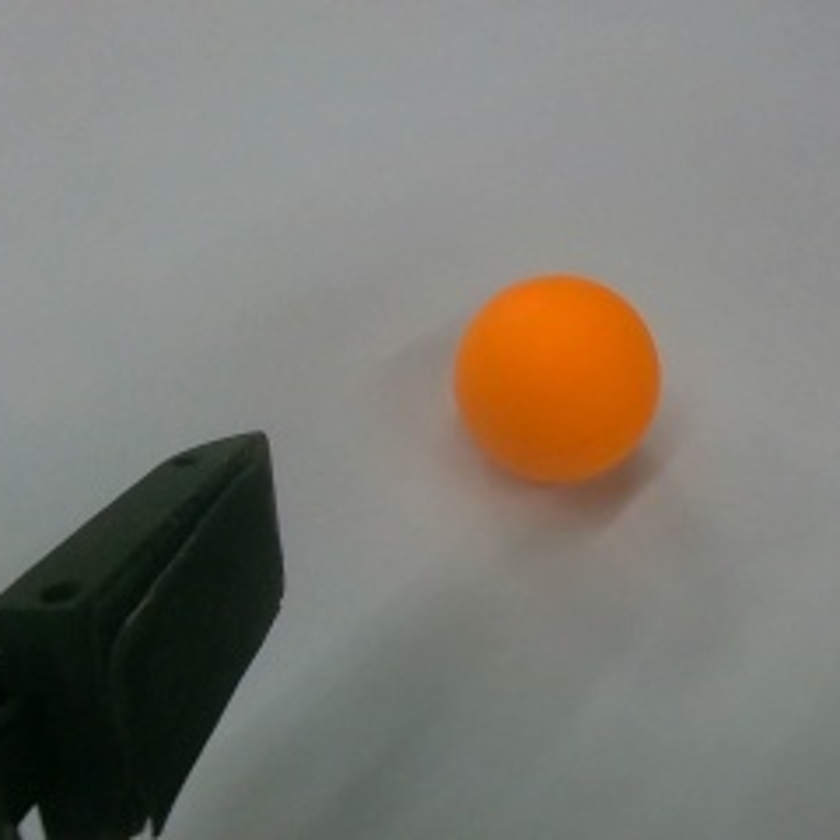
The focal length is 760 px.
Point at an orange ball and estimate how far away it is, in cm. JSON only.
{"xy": [558, 358], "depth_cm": 13.0}
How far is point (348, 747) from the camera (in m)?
0.119
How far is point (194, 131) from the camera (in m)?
0.203
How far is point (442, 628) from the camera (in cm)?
13.3
